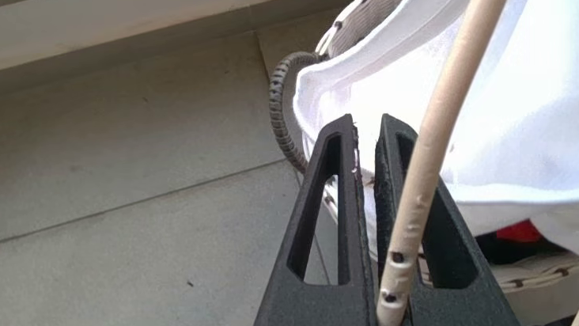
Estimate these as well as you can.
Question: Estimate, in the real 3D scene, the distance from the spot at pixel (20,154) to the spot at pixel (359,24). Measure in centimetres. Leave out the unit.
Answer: 62.8

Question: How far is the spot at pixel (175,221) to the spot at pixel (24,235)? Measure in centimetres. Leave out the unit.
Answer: 24.1

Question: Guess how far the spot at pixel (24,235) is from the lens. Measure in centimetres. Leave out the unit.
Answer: 84.7

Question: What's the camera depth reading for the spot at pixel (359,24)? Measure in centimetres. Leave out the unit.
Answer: 56.5

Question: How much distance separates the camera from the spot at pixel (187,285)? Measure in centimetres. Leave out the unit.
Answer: 81.5

